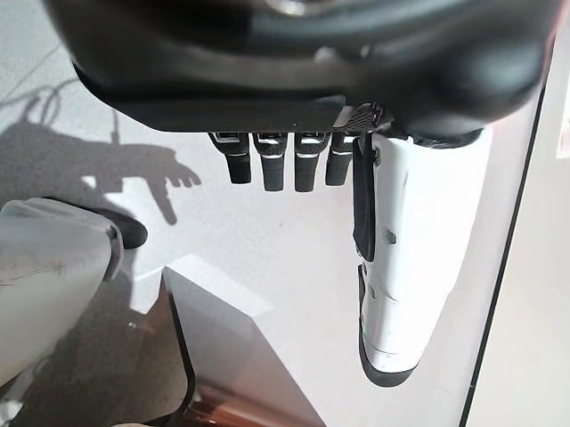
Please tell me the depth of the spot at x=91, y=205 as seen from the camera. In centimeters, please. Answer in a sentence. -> Along the camera's viewing axis, the spot at x=91, y=205 is 56.5 centimeters out.
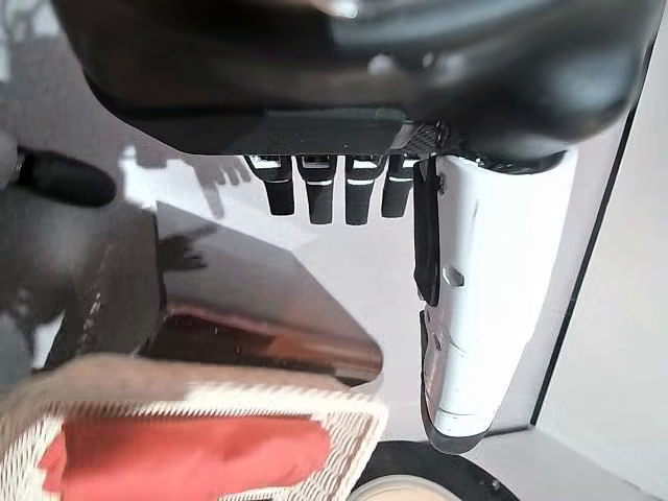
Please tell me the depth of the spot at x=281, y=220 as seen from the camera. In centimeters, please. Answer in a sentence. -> Along the camera's viewing axis, the spot at x=281, y=220 is 73.4 centimeters out.
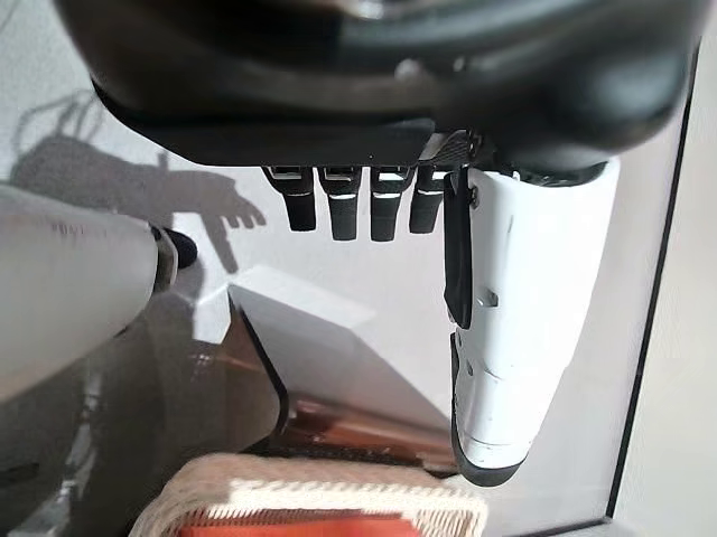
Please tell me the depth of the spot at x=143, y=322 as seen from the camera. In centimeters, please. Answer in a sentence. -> Along the camera's viewing axis, the spot at x=143, y=322 is 57.0 centimeters out.
